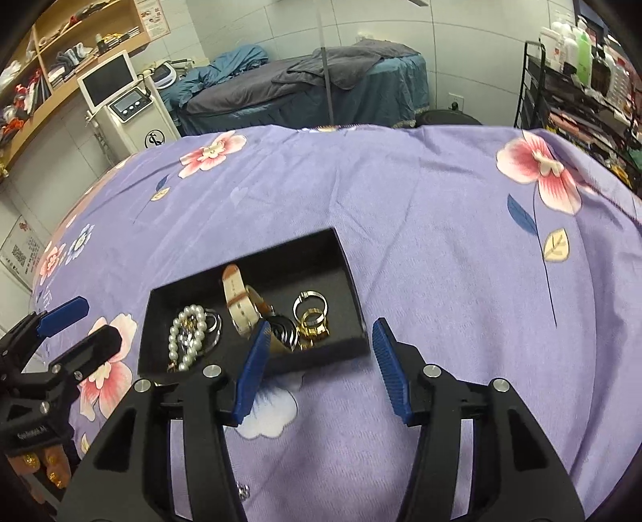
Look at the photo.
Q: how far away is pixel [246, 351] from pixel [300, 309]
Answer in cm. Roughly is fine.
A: about 11 centimetres
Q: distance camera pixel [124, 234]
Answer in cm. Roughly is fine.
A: about 36 centimetres
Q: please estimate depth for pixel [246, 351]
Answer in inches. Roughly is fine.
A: about 4 inches
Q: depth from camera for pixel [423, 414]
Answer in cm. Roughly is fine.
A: about 6 centimetres
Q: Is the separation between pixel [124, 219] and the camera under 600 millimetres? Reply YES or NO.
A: YES
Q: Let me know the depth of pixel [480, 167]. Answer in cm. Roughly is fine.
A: about 24 centimetres
